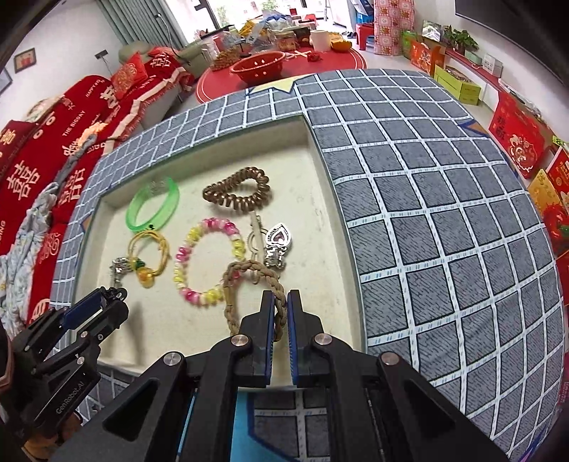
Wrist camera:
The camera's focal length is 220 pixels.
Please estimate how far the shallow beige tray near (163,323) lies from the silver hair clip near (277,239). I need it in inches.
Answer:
They're about 4.7 inches apart.
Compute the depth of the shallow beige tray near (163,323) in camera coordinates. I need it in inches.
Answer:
Somewhere near 6.2 inches.
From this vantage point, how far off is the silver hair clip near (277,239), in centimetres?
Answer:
I'd estimate 16.2 centimetres.
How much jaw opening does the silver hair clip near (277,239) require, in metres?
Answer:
About 0.018 metres across.
